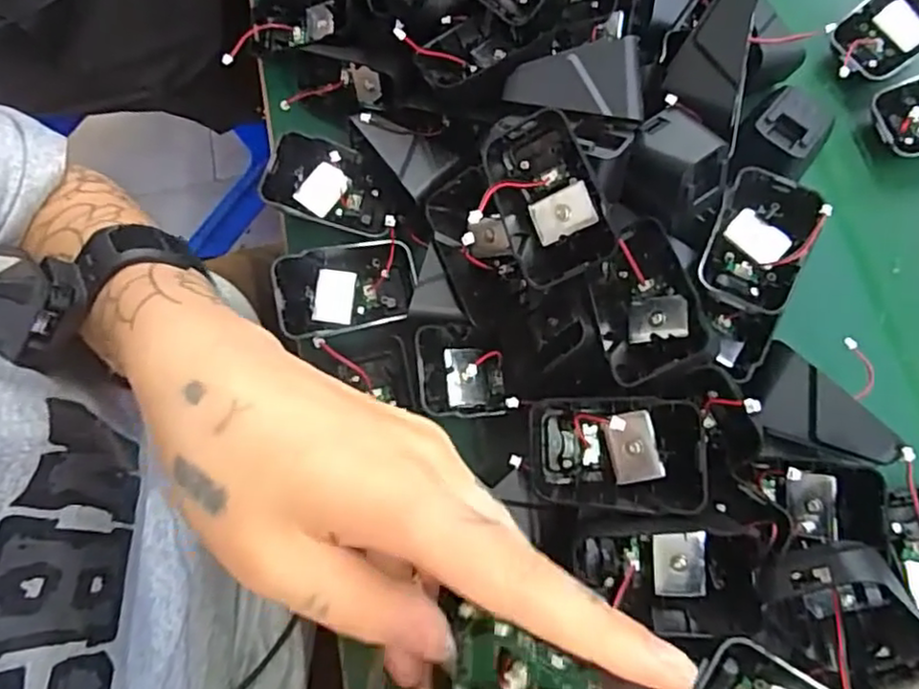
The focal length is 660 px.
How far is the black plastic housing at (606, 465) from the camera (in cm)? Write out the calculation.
Edges: (528, 457), (706, 461)
Real span ≈ 7.3 cm
Span in pixels = sqrt((706 - 528)^2 + (461 - 457)^2) = 178 px
Distance = focal length * real span / span in pixels = 660 * 7.3 / 178 = 27.1 cm
